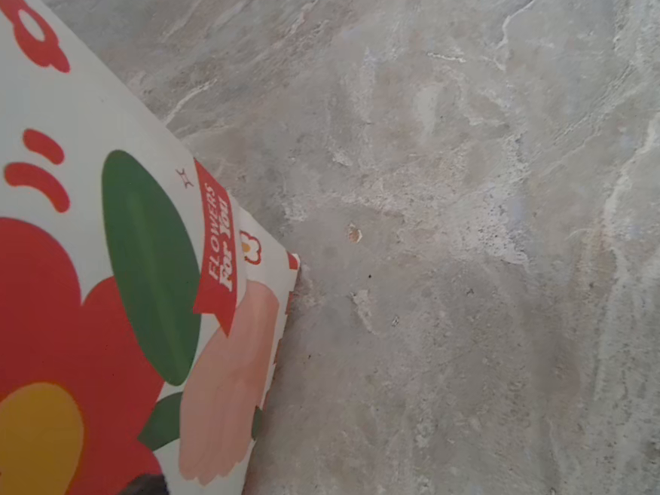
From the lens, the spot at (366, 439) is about 225mm away.
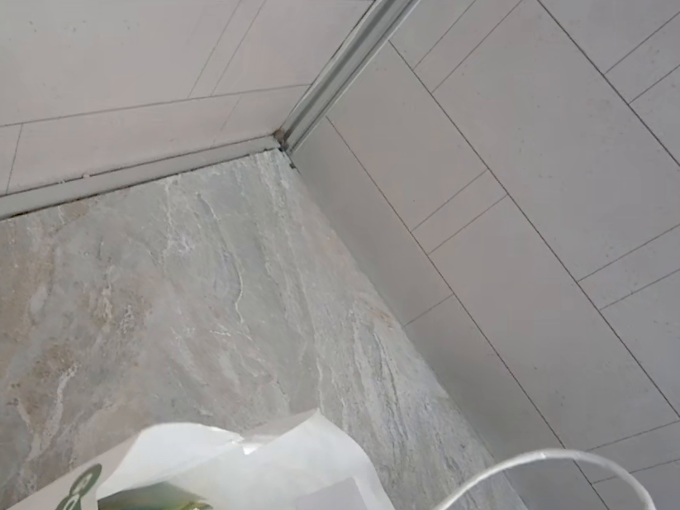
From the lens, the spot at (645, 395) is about 766mm away.
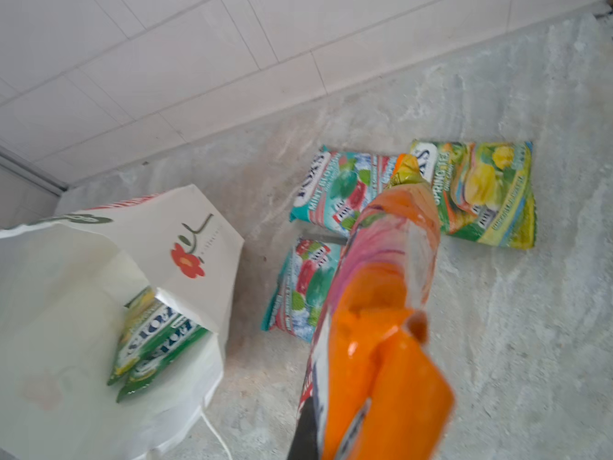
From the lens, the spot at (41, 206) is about 805mm away.
